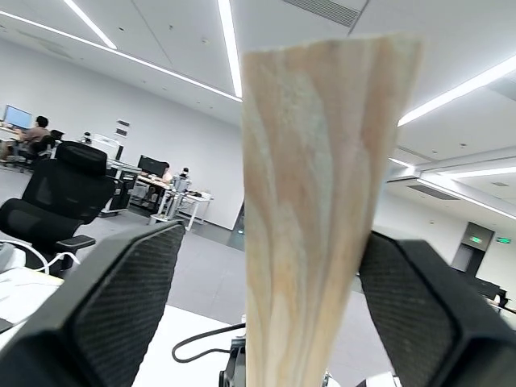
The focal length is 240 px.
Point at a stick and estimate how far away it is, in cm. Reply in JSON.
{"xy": [325, 102], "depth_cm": 6.0}
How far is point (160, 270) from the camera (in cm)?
7.9
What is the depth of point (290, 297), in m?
0.079
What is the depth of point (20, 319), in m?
0.516
